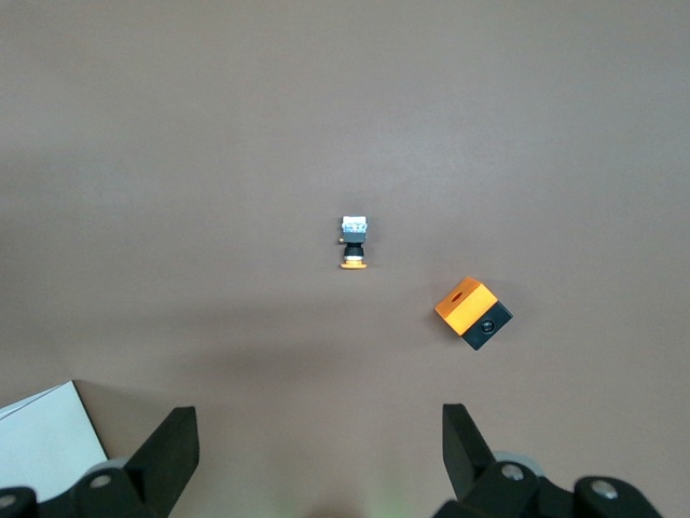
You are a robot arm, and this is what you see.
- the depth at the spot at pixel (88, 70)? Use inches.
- 24.3 inches.
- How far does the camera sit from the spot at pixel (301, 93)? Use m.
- 0.616 metres.
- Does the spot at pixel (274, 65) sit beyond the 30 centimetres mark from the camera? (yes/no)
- Yes.
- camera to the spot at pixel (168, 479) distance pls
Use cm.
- 12.7 centimetres.
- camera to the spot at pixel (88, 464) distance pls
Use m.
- 0.626 metres.
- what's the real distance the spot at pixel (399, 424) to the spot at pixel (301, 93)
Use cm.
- 53.4 centimetres.
